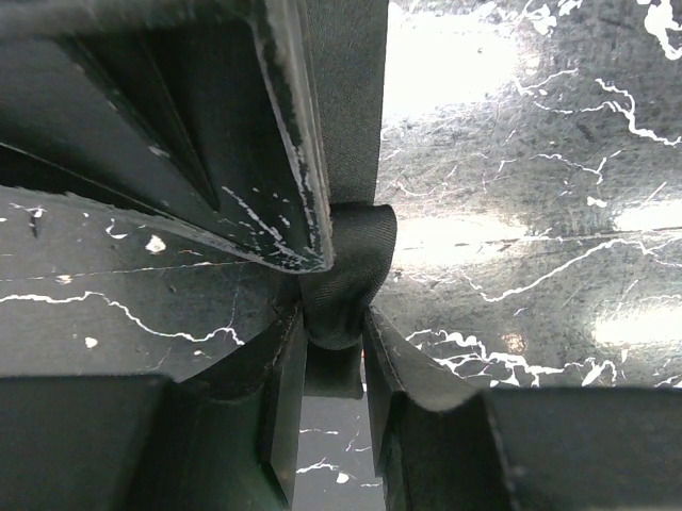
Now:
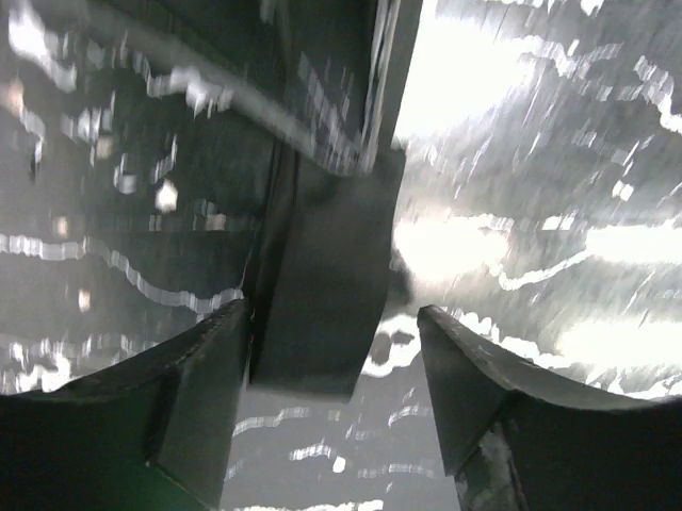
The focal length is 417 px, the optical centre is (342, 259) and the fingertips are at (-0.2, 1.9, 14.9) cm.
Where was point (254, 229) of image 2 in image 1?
[238, 264]
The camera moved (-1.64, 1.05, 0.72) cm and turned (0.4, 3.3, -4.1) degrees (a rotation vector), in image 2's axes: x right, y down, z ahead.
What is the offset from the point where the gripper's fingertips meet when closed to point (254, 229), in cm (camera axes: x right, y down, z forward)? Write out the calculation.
In image 1: (238, 264)
Lens distortion: small
With the camera's turn undone = (238, 264) rotated by (-0.4, -3.3, 4.1) degrees = (212, 259)
Disparity in x = 212 - 254 = -42 px
Pixels from centre = 212 - 342 = -130 px
Depth = (focal length · move right - pixels from centre · move ahead) / disparity = (417 · (-1.64) - (-130) · 0.72) / (-42) = (-683.88 - (-93.6)) / (-42) = -590.28 / (-42) = 14.1 cm
Right of the camera = (x - centre x) · depth / focal length = (254 - 342) · 14.1 / 417 = -3.0 cm
Down from the camera = (y - centre y) · depth / focal length = (229 - 259) · 14.1 / 417 = -1.0 cm
Offset = (right, down, depth) - fingertips = (-3.0, -1.0, 14.1) - (-0.2, 1.9, 14.9) = (-2.8, -2.9, -0.8) cm
Between the fingers? no
